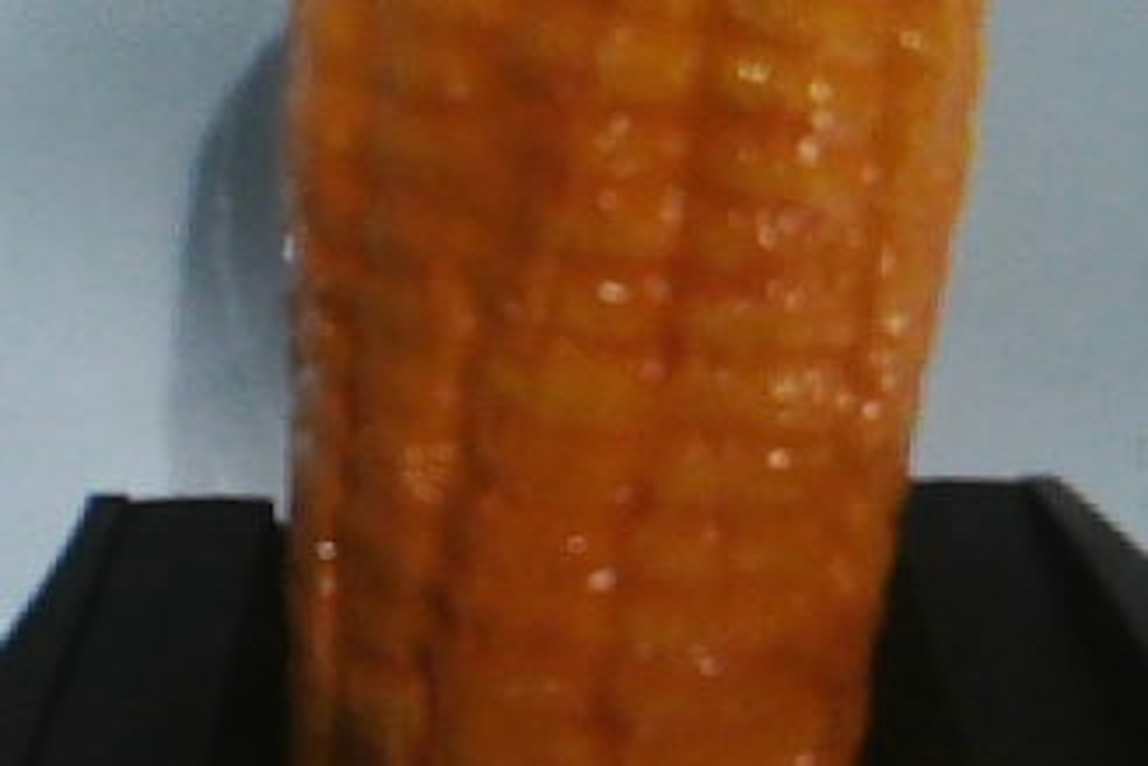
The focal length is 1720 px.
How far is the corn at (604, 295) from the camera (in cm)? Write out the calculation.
Physical size ≈ 3.7 cm
Endpoints: (299, 283), (935, 308)
Apparent size = √((935 - 299)² + (308 - 283)²) = 636 px
Depth = focal length · physical size / apparent size = 1720 · 3.7 / 636 = 10.0 cm
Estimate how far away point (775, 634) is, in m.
0.098
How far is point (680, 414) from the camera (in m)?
0.094
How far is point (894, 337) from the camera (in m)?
0.099
